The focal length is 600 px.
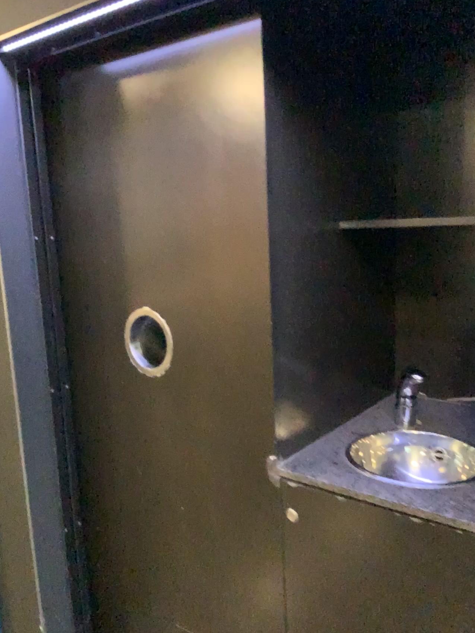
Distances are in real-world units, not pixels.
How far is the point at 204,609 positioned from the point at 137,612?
0.30 m

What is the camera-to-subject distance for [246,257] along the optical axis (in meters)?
1.35

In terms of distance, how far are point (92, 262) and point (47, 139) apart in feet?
1.24

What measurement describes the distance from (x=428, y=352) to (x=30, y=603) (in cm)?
143

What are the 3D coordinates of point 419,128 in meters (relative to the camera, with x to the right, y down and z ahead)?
(0.53, -0.54, 1.74)

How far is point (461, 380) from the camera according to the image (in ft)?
5.84

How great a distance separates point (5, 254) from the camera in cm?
162

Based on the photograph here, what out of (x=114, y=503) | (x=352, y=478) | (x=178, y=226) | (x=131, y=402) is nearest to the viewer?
(x=352, y=478)

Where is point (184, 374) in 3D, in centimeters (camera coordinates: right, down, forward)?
(-14, 15, 153)

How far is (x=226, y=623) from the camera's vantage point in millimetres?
1585

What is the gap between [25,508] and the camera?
67.7 inches

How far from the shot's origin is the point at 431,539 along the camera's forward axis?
118cm

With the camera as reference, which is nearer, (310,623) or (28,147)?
(310,623)

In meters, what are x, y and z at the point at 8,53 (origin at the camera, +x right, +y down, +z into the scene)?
(-0.57, -0.66, 1.49)

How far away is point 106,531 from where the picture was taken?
1853 mm

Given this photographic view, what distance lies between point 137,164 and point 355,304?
2.26 ft

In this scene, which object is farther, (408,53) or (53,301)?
(53,301)

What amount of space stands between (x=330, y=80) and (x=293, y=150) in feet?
0.85

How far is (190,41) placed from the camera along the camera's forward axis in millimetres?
1348

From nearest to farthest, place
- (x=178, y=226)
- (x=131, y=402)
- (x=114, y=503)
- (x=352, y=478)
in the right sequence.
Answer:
(x=352, y=478) < (x=178, y=226) < (x=131, y=402) < (x=114, y=503)

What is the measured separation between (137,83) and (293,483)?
1028 mm

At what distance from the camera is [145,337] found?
5.46 feet

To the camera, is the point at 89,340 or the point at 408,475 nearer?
the point at 408,475
